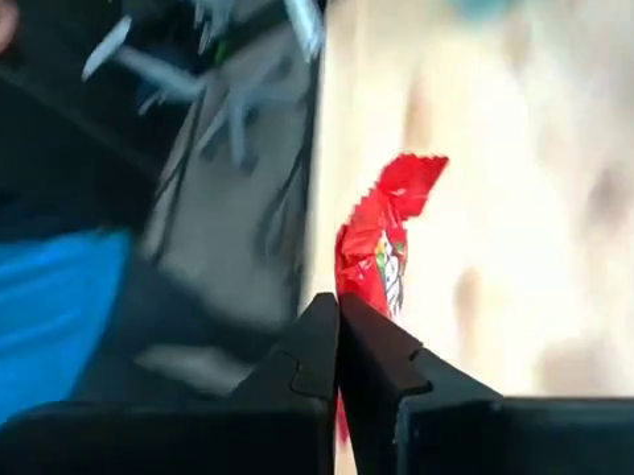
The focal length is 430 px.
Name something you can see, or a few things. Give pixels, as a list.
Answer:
- red candy packet [378,251]

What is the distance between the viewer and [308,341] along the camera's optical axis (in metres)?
0.077

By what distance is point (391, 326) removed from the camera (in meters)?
0.085

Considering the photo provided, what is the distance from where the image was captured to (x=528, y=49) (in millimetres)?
388

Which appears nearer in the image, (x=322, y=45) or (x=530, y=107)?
(x=530, y=107)

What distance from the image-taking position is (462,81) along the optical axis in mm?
414

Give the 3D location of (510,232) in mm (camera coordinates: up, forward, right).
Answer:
(3, 323, 143)

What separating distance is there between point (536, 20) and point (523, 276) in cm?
25.1

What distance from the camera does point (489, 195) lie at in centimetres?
34.6

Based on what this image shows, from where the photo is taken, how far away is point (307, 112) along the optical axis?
0.538 metres

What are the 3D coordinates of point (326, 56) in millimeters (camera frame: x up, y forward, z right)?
(241, 569, 12)

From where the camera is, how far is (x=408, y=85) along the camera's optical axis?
1.494ft

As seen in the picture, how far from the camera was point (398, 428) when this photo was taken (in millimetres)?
59

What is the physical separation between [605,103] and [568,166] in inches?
2.25

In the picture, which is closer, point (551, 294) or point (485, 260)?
point (551, 294)

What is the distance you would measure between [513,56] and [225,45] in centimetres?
51.3

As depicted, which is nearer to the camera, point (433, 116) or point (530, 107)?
point (530, 107)

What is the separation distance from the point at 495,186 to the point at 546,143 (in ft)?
0.161
